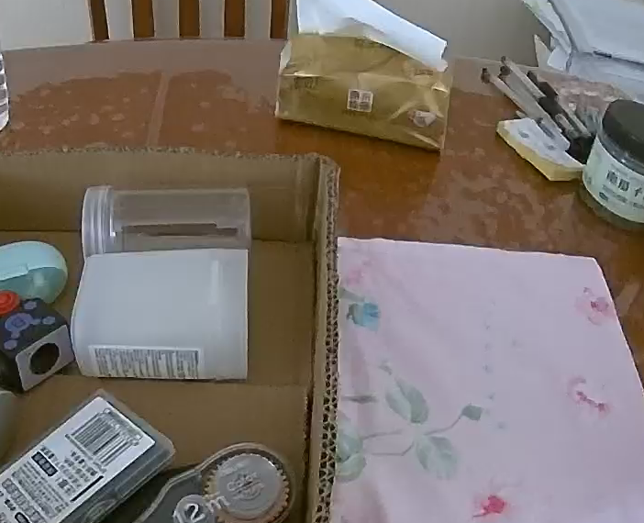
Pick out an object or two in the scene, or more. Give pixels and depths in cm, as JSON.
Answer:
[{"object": "cardboard box", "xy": [324, 361], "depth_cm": 26.7}, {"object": "correction tape roller", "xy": [223, 504], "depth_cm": 25.8}, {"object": "barcode case", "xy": [72, 476], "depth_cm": 26.0}, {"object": "tissue pack", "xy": [360, 82], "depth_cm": 50.0}]

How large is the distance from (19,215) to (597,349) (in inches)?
14.30

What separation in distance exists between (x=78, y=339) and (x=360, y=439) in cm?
14.5

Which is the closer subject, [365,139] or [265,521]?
[265,521]

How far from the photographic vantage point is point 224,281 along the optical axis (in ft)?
1.048

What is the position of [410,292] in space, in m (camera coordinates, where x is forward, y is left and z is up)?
(0.409, -0.053, -0.017)

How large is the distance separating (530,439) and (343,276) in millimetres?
145

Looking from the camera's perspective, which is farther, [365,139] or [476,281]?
[365,139]

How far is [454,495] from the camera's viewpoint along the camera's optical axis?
31.3 centimetres

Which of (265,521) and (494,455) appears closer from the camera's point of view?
(265,521)

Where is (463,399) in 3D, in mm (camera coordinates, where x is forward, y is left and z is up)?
(356, -77, -71)

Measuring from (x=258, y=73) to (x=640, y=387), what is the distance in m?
0.405

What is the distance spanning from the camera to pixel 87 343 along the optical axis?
0.962ft

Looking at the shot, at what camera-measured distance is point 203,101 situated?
0.552 m

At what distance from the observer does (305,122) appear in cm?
53.8

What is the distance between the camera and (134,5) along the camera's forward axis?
45.14 inches

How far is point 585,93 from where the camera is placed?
2.031 feet

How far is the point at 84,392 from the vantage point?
311 millimetres
